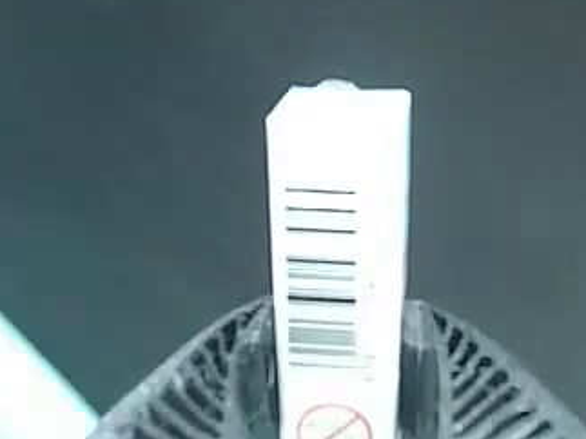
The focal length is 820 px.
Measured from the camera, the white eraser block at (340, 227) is 114 mm away.
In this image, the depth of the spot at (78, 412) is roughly 318 mm.
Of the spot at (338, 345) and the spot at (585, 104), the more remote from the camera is the spot at (585, 104).
